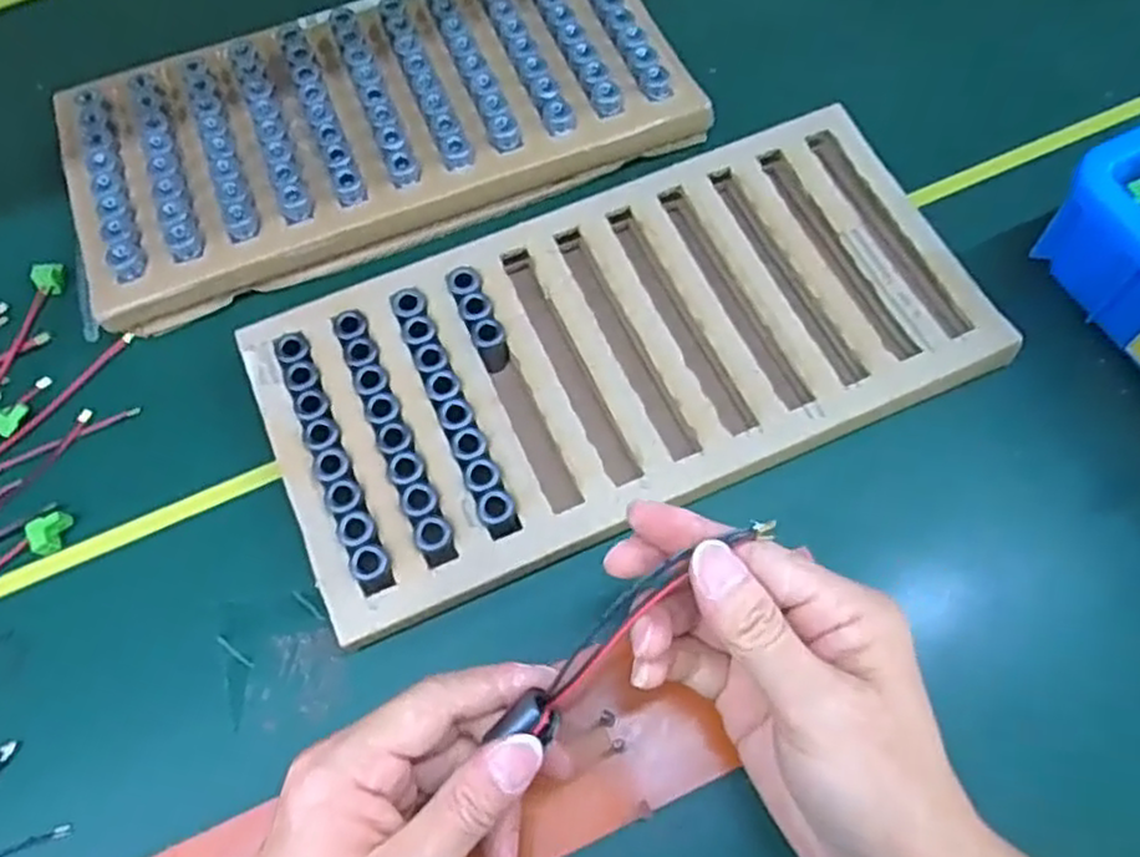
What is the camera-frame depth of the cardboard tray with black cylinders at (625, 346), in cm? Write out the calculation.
Edge pixels: (293, 515), (953, 252)
Physical span parallel to the image plane ≈ 37.7 cm
Span in pixels = sqrt((953 - 293)^2 + (515 - 252)^2) = 710 px
Focal length ≈ 810 px
Distance from the camera = focal length * physical span / span in pixels = 810 * 37.7 / 710 = 43.0 cm
